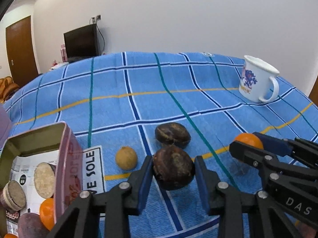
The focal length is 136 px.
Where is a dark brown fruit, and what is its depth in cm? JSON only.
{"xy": [173, 167], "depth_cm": 10.3}
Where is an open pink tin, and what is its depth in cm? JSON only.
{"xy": [64, 151], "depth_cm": 10.2}
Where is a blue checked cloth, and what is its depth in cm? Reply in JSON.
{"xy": [168, 80], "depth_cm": 29.0}
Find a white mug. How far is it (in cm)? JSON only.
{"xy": [259, 79], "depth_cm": 24.9}
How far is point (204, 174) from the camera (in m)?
0.090
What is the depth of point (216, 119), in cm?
21.9
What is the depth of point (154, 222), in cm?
10.2
